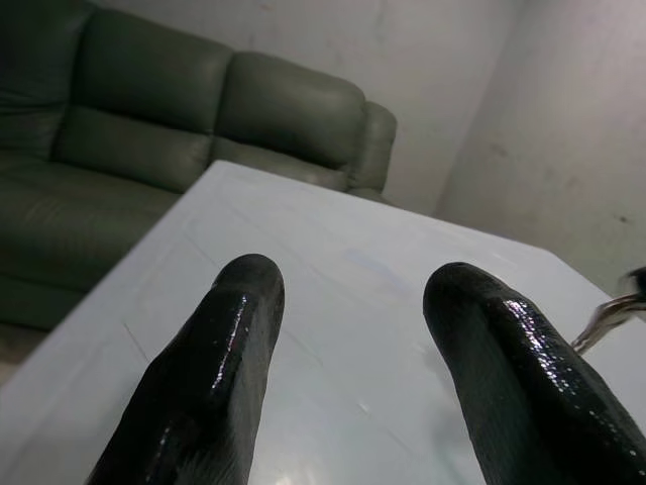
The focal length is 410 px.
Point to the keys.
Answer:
(613, 312)

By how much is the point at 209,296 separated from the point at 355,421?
0.22 metres

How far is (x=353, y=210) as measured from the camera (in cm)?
78.6

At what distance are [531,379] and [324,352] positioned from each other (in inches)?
11.03

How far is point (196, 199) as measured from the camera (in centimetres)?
57.2

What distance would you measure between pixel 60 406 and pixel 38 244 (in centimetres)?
94.1

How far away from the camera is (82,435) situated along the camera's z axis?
0.20m

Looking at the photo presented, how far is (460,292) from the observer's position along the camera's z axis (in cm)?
8.7

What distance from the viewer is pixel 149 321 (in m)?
0.30

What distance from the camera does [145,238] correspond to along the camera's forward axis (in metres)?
0.42

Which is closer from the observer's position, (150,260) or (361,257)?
(150,260)

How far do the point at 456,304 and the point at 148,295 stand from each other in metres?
0.30

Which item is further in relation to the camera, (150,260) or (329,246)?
(329,246)

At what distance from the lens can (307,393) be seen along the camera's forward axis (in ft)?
0.92

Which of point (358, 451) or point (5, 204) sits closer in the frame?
point (358, 451)

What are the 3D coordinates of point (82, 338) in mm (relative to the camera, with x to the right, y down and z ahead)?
(-159, 61, 263)

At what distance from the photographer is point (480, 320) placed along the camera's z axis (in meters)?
0.08

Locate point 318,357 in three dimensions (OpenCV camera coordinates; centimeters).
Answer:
(-0.8, 8.9, 32.2)
